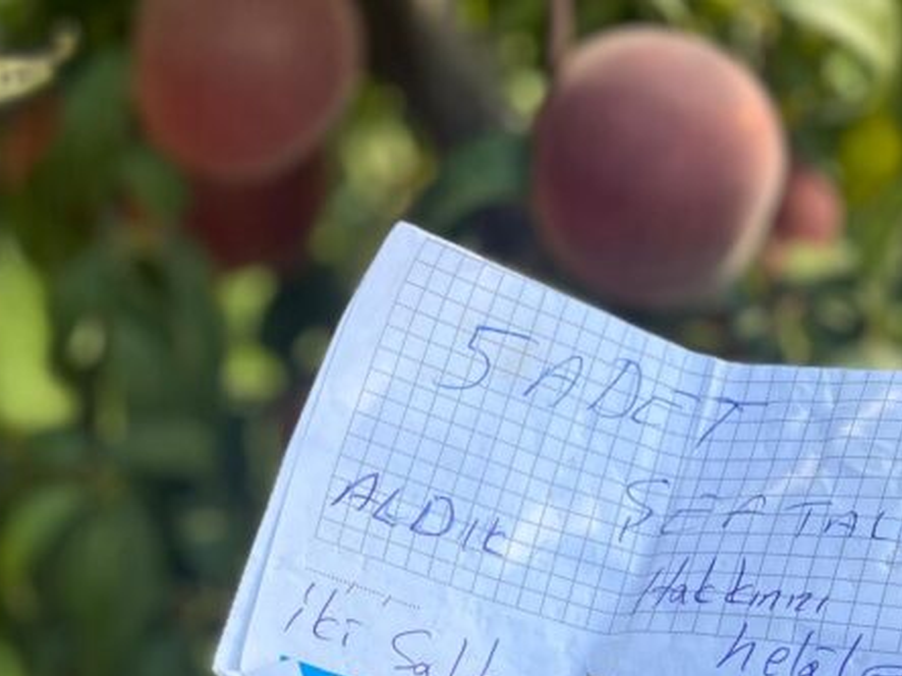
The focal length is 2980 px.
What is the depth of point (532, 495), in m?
0.57
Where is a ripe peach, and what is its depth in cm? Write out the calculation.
Pixel: (656, 165)
Edge pixels: (654, 306), (658, 29)
Apparent size = √((658 − 654)² + (306 − 29)²) = 277 px
Real size ≈ 6.9 cm
Depth = focal length × real size ÷ apparent size = 2980 × 6.9 ÷ 277 = 74.2 cm
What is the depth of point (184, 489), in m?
0.92
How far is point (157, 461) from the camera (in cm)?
87.7
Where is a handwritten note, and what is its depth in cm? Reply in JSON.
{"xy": [670, 583], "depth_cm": 56.1}
